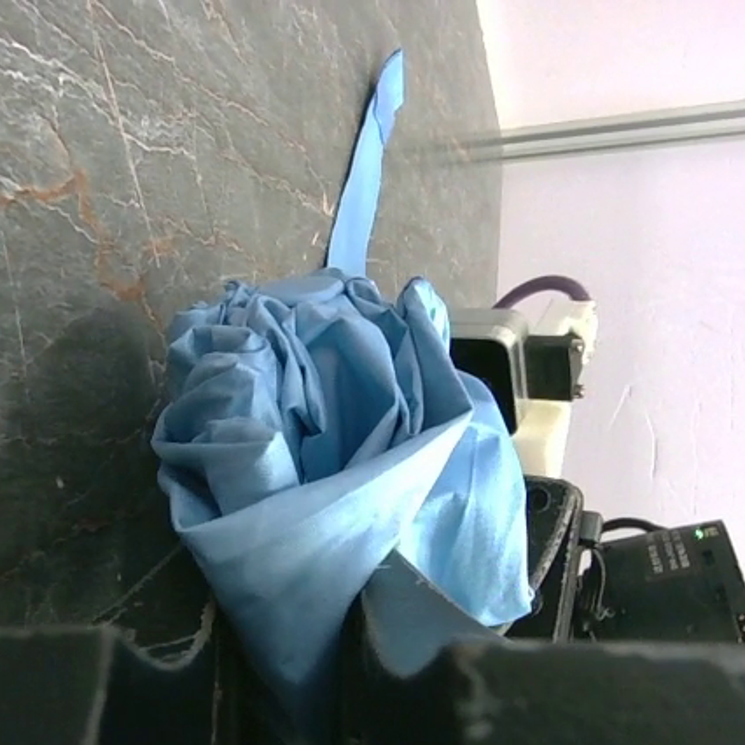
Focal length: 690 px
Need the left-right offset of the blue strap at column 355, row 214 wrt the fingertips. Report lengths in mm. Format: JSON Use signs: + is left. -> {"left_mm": -24}
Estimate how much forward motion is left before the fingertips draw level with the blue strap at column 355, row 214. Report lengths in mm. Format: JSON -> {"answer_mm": 173}
